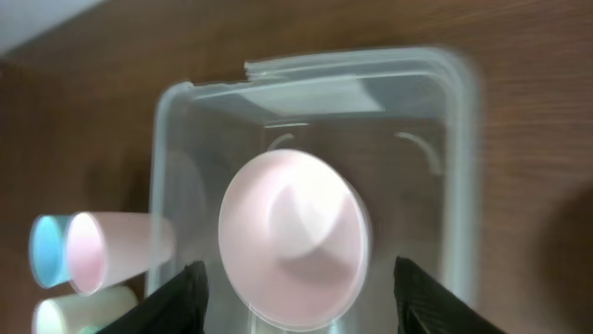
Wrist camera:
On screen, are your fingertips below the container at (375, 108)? Yes.
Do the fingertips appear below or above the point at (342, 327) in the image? The fingertips appear above the point at (342, 327) in the image.
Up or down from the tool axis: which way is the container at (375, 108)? Go up.
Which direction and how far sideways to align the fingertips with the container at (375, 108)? My estimate is 5.3 centimeters to the right.
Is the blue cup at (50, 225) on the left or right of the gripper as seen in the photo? Left, no doubt.
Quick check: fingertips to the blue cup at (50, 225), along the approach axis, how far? About 20.6 centimeters along the axis.
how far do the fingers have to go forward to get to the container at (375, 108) Still 12.4 centimeters.
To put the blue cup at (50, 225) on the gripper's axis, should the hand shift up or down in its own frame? Go down.
